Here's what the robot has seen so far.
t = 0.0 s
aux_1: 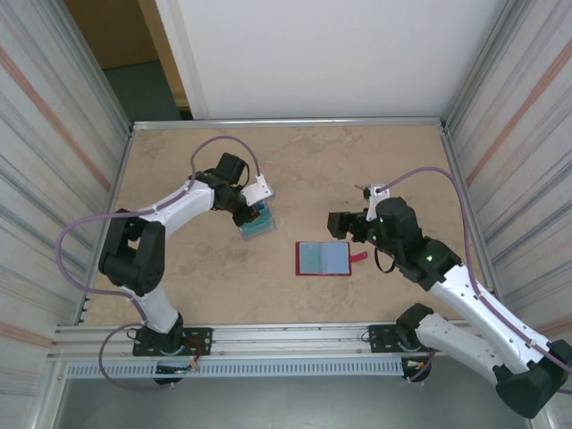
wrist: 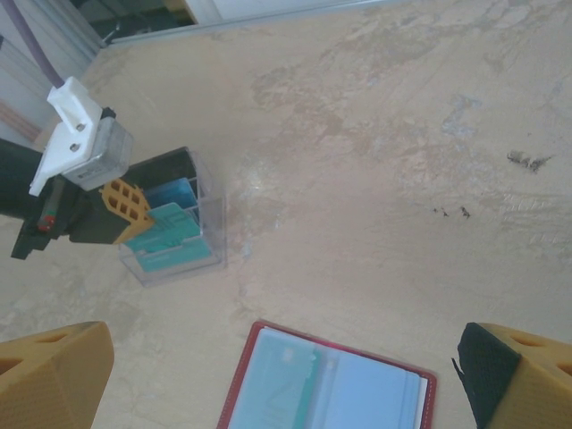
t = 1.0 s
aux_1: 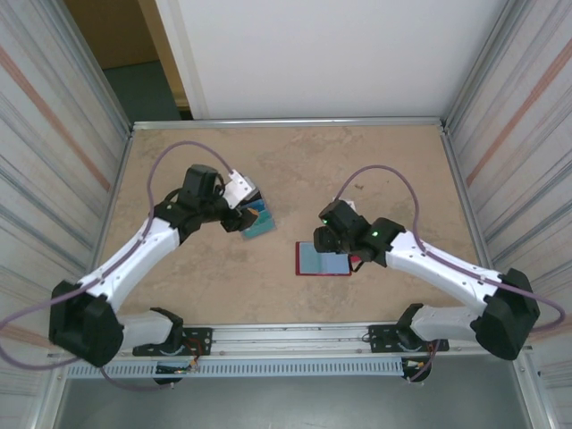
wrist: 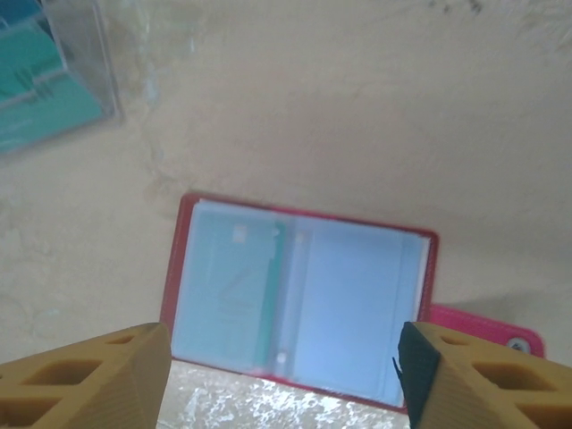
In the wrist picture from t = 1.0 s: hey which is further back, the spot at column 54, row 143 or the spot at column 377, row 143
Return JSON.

{"value": "spot at column 54, row 143"}

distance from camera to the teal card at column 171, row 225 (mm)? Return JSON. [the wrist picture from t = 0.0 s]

{"value_mm": 349}

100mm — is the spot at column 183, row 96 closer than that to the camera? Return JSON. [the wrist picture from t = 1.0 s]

{"value": false}

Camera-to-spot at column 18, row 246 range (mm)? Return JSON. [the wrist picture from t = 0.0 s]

{"value_mm": 266}

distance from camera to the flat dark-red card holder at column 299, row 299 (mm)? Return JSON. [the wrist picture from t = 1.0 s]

{"value_mm": 207}

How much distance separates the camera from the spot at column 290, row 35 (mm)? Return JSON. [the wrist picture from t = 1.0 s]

{"value_mm": 231}

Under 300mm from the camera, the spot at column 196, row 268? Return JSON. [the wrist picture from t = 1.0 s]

{"value": true}

